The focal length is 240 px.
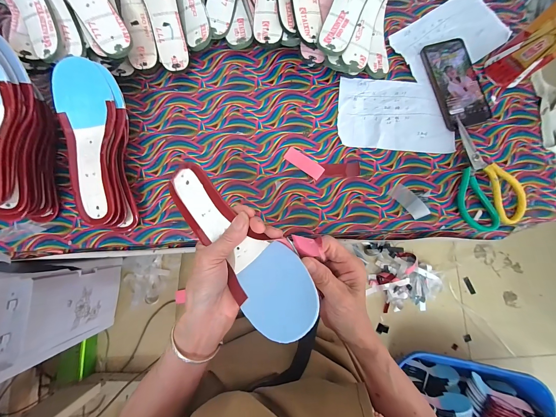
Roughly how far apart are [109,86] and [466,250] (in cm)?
138.0

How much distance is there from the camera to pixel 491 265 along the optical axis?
3.607 ft

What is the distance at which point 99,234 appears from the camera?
39.2 cm

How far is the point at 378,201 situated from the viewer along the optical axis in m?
0.404

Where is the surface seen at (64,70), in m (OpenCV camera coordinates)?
(-0.299, -0.193, 0.335)

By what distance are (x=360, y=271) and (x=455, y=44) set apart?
0.462 meters

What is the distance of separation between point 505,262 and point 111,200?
1506mm

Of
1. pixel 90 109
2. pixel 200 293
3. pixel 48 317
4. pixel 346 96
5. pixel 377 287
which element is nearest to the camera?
pixel 200 293

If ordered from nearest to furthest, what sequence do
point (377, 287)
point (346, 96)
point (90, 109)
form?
point (90, 109)
point (346, 96)
point (377, 287)

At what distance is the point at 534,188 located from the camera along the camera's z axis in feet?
1.347

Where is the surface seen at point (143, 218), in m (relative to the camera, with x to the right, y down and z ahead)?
(-0.221, 0.016, 0.394)

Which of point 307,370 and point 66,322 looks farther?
point 66,322

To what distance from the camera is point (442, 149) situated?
422 mm

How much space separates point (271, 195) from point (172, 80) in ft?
0.900

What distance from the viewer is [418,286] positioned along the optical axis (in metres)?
1.041

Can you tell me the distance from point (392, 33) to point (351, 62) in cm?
13.6

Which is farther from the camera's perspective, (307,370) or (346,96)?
(346,96)

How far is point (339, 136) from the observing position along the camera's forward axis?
41.5 centimetres

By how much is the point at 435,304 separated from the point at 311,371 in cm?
94.7

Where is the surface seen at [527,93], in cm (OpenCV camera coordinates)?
(45.6, -21.1, 43.8)

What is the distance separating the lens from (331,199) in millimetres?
402

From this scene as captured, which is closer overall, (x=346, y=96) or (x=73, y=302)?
(x=346, y=96)

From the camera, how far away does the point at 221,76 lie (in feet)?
1.428
